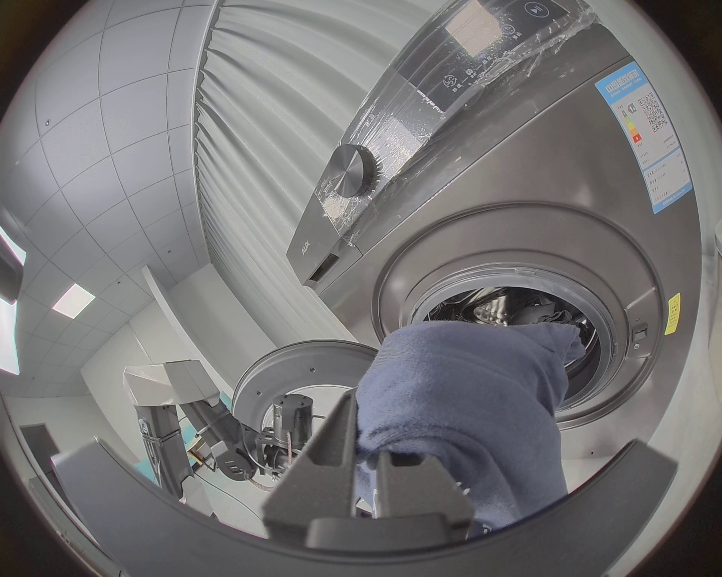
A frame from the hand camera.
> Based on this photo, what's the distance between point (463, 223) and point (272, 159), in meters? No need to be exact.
1.21 meters.
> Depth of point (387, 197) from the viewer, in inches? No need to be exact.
8 inches.
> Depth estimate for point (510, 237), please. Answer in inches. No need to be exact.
6 inches.
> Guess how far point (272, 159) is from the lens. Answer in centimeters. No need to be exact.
96 centimeters.
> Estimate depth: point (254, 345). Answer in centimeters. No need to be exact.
348 centimeters.
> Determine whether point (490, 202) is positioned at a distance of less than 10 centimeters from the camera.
No.
